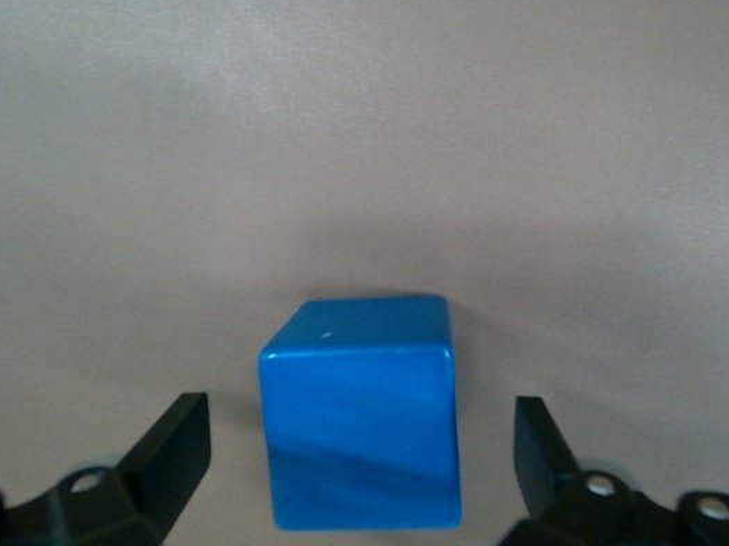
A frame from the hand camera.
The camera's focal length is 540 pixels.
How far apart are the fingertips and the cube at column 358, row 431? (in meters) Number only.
0.037

